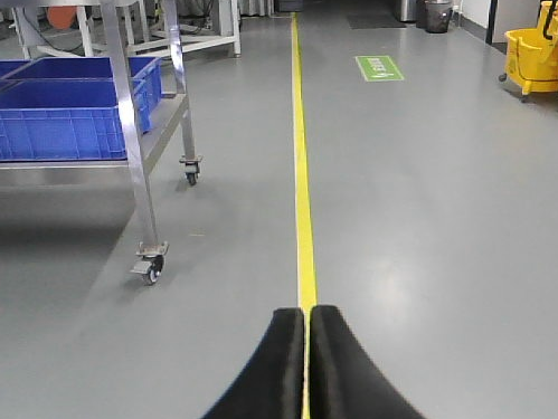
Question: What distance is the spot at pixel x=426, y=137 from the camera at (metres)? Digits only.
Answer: 2.810

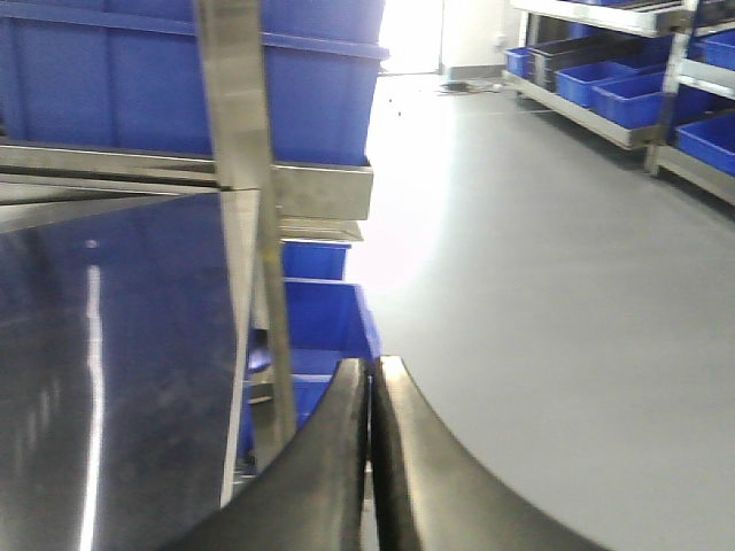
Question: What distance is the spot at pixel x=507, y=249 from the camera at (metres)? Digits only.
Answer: 2.244

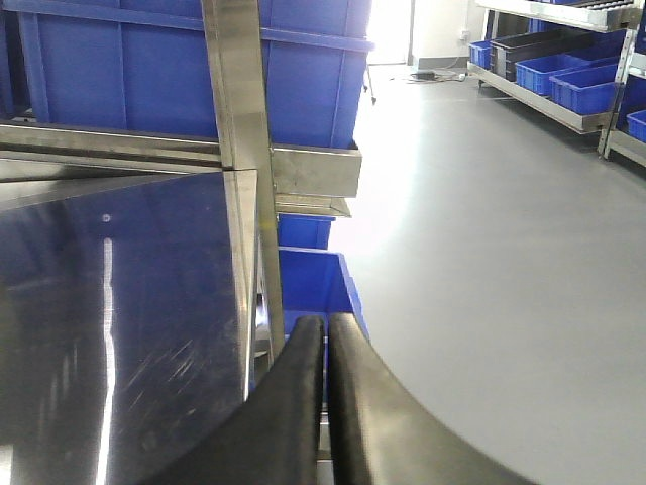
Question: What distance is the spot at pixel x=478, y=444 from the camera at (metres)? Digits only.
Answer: 1.185

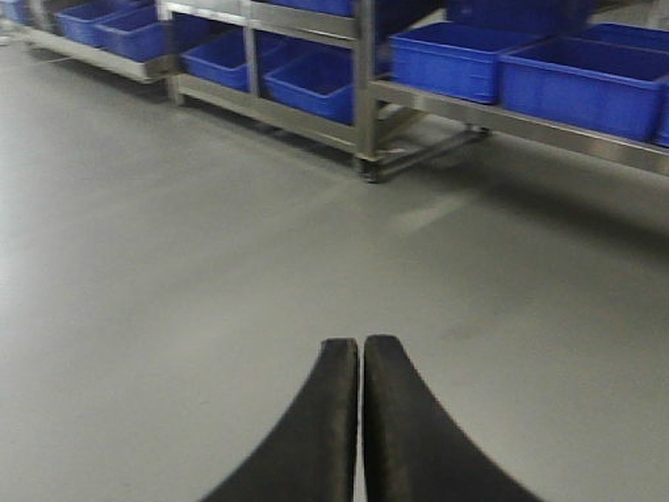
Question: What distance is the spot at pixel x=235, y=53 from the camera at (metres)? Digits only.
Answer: 3.174

